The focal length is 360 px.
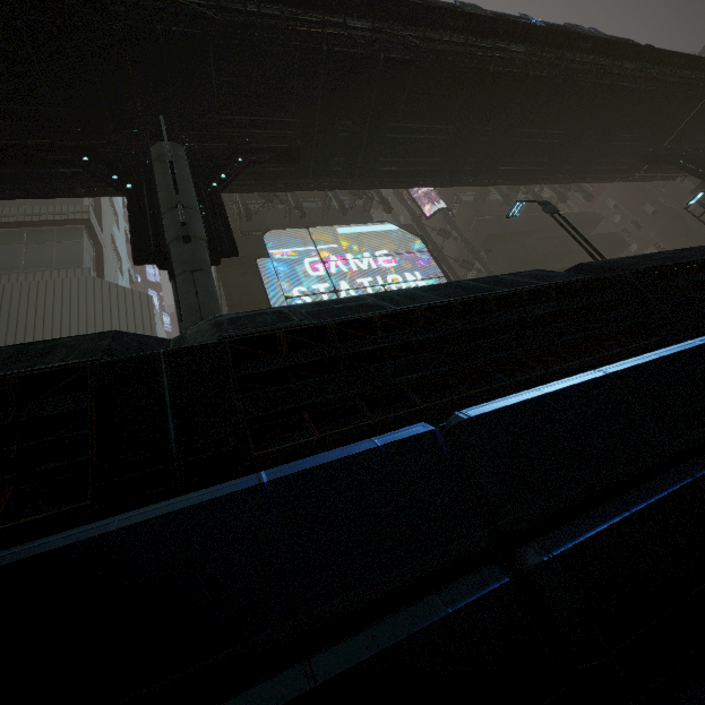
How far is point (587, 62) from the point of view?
13.8 m

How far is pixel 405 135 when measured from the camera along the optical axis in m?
13.1

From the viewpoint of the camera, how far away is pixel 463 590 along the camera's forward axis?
79.4 inches

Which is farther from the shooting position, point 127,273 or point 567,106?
point 127,273

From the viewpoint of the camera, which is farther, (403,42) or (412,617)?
(403,42)

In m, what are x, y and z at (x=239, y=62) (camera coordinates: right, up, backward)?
(-3.02, 7.75, -9.67)

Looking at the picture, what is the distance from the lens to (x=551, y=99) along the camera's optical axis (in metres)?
14.1

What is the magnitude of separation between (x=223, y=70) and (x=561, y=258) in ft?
73.5

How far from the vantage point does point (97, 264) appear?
24.6 metres

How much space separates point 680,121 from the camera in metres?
17.8

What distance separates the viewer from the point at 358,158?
1322cm

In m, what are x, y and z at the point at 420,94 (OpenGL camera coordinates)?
(2.27, 8.64, -12.11)

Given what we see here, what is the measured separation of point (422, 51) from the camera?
11.0 metres

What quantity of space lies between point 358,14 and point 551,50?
7.51 meters

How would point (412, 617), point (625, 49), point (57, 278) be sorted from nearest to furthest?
1. point (412, 617)
2. point (625, 49)
3. point (57, 278)

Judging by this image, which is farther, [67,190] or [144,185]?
[67,190]

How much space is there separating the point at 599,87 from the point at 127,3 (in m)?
16.4

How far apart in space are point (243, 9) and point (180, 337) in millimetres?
9914

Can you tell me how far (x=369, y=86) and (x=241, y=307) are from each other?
9940mm

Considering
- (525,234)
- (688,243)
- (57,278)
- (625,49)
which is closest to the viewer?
(625,49)

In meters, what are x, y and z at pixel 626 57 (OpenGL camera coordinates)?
(11.08, 11.97, -14.68)

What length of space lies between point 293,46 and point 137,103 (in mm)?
4442

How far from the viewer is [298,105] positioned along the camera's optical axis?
1105cm
